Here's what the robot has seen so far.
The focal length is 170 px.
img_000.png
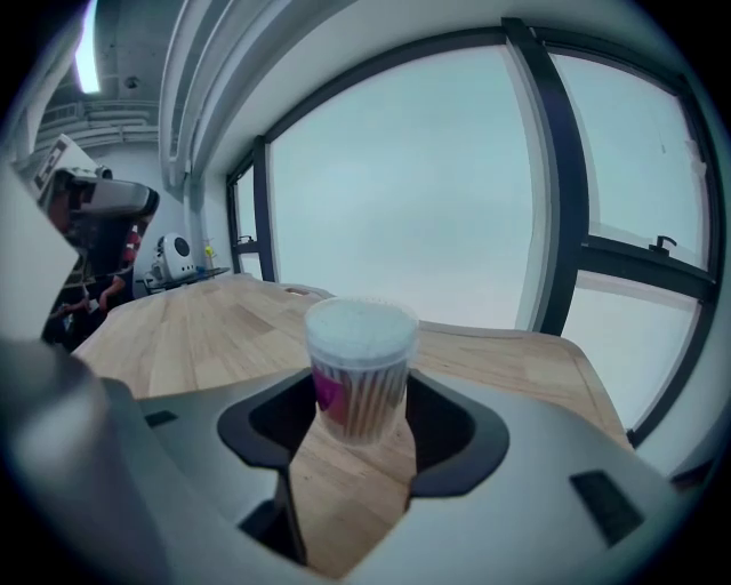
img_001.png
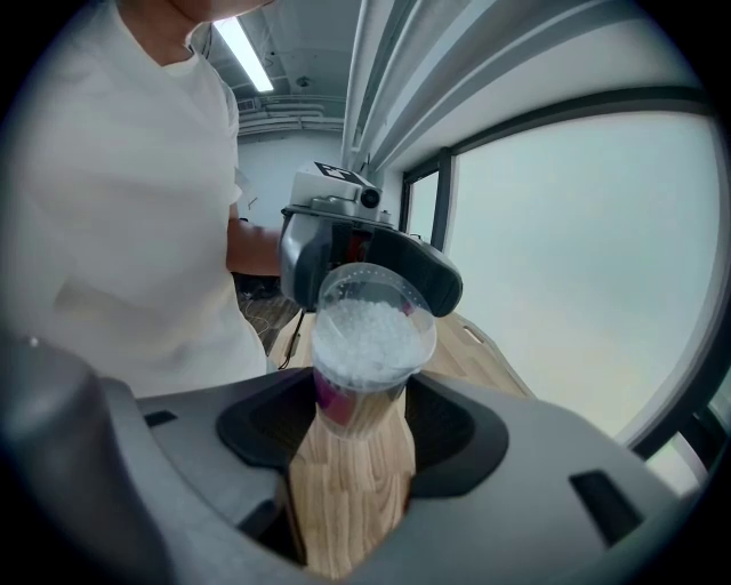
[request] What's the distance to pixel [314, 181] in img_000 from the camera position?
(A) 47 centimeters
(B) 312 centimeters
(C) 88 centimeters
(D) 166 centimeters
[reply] C
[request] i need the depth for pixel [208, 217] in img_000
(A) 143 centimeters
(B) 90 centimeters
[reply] A
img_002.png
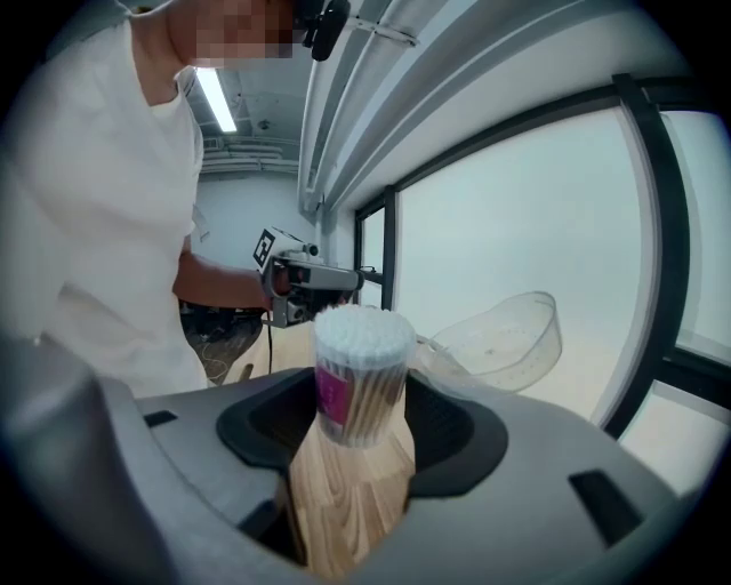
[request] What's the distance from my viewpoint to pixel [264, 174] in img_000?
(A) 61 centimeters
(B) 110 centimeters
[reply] B
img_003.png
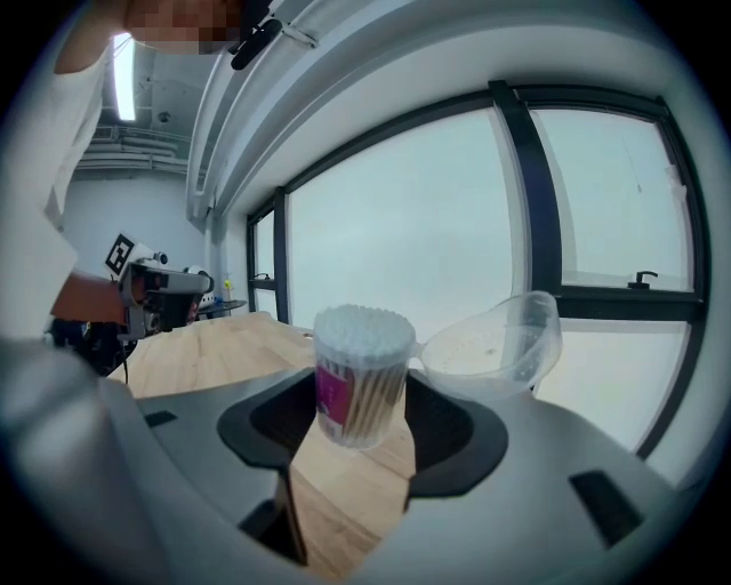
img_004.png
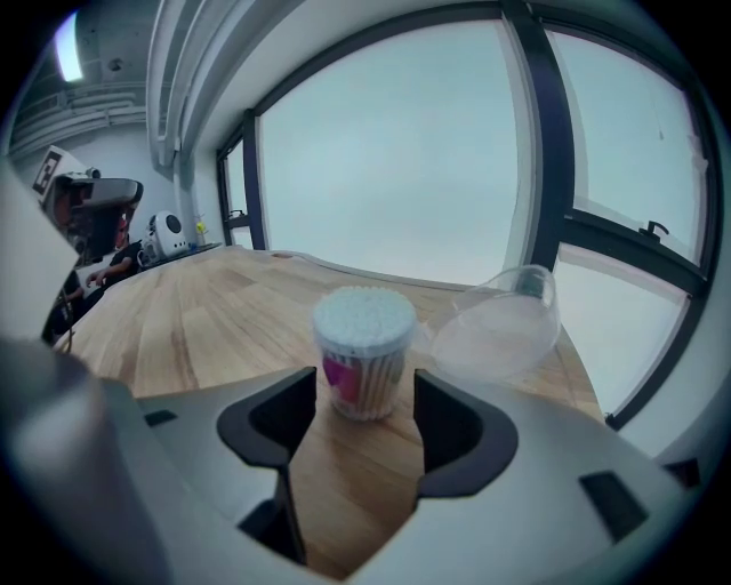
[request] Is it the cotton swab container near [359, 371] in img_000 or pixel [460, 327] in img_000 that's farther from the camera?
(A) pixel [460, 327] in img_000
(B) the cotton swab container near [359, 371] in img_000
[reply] A
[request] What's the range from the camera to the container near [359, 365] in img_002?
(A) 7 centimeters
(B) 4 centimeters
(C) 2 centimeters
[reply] A
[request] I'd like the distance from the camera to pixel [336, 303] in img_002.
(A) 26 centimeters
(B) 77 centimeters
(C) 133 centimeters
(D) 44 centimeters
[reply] A
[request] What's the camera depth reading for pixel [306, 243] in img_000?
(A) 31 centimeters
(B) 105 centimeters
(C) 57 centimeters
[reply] B
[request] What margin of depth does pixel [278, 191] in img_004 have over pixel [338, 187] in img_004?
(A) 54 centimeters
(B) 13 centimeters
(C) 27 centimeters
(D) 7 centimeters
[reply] C
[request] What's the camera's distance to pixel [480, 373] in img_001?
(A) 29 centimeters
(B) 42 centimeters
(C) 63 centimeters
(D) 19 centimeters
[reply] B
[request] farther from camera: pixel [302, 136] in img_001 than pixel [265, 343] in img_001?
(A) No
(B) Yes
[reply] B
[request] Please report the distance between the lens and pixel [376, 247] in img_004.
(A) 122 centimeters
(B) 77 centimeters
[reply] B
